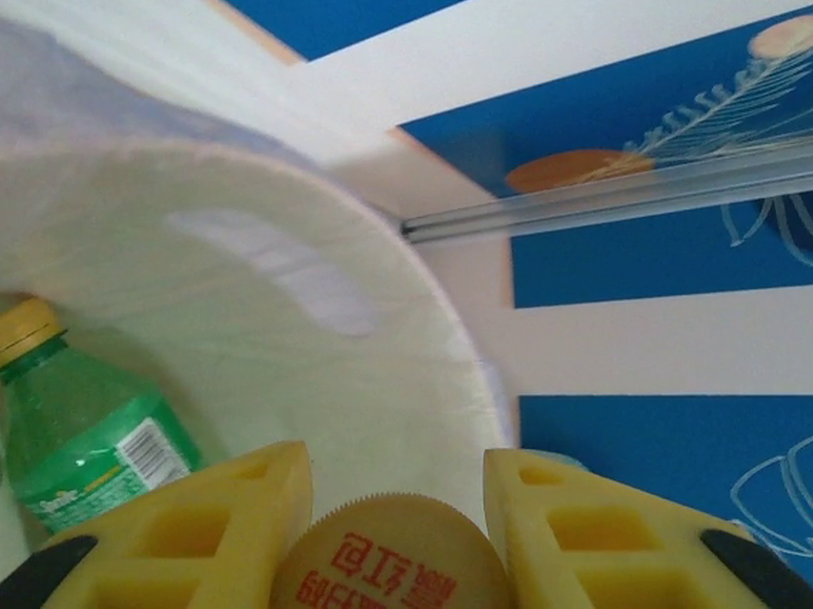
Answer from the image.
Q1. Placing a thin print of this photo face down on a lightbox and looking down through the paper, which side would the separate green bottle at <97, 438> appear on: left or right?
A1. right

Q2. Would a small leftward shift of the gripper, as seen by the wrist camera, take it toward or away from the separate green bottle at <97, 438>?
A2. toward

